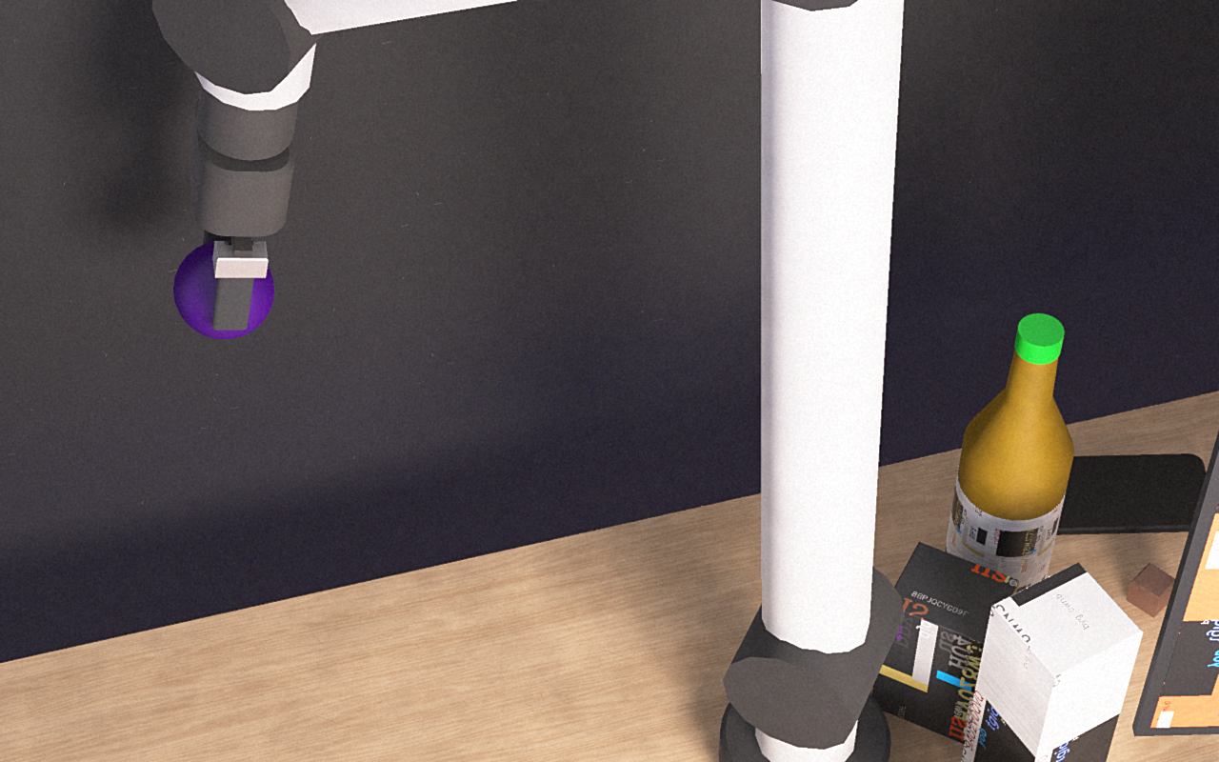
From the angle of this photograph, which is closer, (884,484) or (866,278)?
(866,278)

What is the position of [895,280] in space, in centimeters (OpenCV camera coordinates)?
(24.0, -8.4, 190.1)

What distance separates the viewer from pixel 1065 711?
1.47 m

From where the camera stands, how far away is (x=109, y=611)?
75.88 inches

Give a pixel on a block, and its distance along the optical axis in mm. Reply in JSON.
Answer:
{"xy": [1150, 590], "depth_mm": 1687}

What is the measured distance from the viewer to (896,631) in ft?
5.00

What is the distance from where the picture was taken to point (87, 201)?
1.60 metres

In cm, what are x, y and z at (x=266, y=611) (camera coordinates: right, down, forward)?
(-25.8, 17.4, 170.8)

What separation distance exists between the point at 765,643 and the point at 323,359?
0.49 metres

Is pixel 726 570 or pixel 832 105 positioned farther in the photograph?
pixel 726 570

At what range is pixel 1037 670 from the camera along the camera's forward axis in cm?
144.4

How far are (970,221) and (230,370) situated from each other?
24.21 inches

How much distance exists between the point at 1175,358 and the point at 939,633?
64.2 cm

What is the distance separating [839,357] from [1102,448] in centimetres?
61.3

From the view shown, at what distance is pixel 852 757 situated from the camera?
1577mm

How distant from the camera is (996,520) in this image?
5.171 feet

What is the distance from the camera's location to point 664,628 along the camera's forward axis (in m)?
1.70

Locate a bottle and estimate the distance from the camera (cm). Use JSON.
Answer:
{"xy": [1015, 465], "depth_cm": 153.9}

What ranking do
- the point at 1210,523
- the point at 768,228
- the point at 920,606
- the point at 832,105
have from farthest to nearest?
the point at 920,606 > the point at 1210,523 > the point at 768,228 > the point at 832,105
